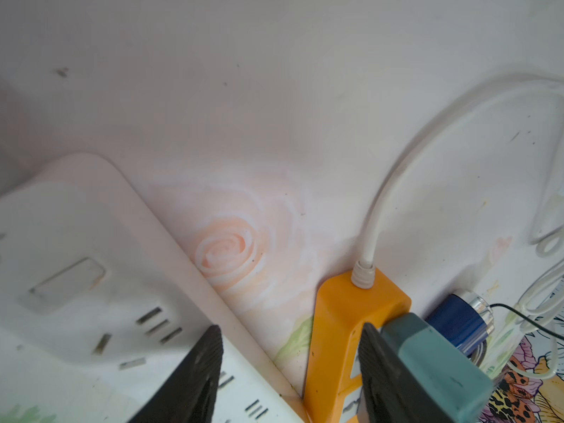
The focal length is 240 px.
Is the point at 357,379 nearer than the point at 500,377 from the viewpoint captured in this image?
Yes

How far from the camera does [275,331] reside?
153mm

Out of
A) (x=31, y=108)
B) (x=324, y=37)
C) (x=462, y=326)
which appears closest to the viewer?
(x=31, y=108)

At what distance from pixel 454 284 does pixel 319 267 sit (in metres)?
0.176

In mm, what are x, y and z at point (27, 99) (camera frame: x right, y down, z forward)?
(-73, -30, 71)

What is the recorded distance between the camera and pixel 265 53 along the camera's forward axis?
0.287 feet

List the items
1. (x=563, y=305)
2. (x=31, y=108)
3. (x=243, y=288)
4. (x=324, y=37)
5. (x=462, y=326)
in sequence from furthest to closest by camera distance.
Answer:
(x=563, y=305) > (x=462, y=326) > (x=243, y=288) > (x=324, y=37) > (x=31, y=108)

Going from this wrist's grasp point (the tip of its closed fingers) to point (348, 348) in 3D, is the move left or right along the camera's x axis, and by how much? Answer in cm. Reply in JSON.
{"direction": "right", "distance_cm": 3.3}

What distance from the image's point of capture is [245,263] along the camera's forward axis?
0.123 meters

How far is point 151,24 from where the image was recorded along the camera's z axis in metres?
0.073

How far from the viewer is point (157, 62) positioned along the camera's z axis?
0.255 ft

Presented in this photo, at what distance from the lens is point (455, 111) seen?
13.6cm

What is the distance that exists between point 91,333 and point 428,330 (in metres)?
0.155

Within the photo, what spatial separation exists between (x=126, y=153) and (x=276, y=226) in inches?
2.68

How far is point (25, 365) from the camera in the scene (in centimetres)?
10.2

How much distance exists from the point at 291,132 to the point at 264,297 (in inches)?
3.42

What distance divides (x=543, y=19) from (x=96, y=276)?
255 mm

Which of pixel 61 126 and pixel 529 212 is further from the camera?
pixel 529 212

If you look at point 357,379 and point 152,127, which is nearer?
point 152,127

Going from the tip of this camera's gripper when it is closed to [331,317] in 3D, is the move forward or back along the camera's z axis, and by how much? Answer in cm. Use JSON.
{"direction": "forward", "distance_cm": 4.4}

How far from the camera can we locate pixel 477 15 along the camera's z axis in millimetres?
115

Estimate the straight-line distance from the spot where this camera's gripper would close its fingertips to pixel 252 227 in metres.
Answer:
0.049

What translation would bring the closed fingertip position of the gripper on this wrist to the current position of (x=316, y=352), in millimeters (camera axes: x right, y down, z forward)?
(19, 42, 67)

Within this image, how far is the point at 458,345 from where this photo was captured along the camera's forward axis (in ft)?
0.706

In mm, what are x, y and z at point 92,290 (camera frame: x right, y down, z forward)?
(-57, 22, 75)

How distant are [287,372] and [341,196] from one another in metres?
0.131

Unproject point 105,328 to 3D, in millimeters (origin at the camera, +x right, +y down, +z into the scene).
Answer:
(-58, 36, 82)
